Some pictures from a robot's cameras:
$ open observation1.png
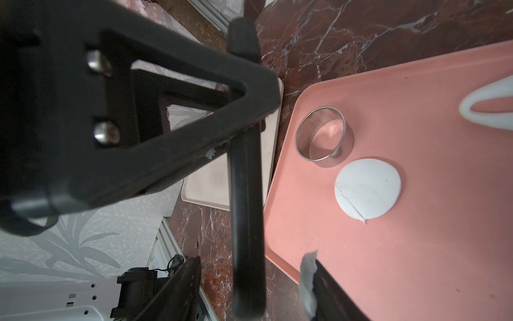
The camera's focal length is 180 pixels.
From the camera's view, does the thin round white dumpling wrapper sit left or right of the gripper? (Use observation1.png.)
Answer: Right
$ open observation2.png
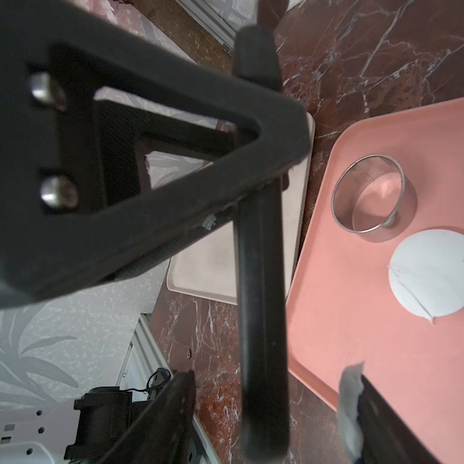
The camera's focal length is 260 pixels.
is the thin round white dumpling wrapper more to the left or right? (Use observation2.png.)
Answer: Right
